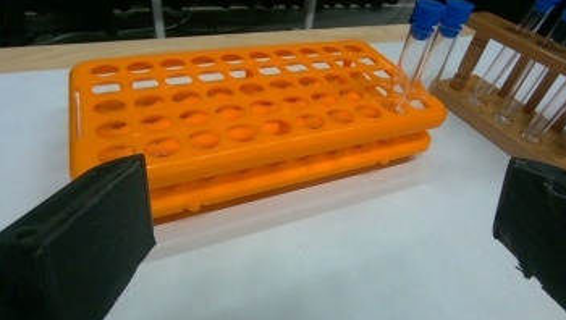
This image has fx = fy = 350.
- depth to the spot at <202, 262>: 19 cm
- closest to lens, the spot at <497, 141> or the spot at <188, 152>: the spot at <188, 152>
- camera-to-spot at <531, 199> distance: 7 cm
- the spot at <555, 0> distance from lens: 26 cm
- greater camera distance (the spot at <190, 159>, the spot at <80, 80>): the spot at <80, 80>
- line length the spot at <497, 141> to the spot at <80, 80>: 33 cm
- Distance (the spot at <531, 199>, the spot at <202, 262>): 16 cm
